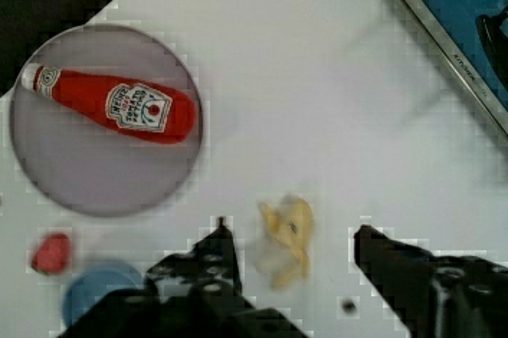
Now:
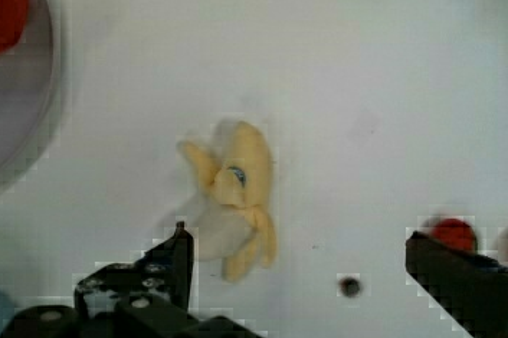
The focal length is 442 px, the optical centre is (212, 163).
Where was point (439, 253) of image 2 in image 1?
on the gripper
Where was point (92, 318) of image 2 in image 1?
on the gripper
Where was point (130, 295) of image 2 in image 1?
on the gripper
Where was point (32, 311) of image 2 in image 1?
on the gripper
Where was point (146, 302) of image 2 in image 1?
on the gripper
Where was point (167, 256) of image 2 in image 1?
on the gripper
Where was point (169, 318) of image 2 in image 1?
on the gripper
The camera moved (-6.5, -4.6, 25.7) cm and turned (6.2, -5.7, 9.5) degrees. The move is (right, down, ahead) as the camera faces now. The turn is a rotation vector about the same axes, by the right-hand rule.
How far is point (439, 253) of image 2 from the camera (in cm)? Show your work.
In image 1: it moves with the camera, so can't triangulate
Depth ~ 14.6 cm
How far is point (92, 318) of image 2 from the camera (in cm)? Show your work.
In image 1: it moves with the camera, so can't triangulate
Depth ~ 10.4 cm
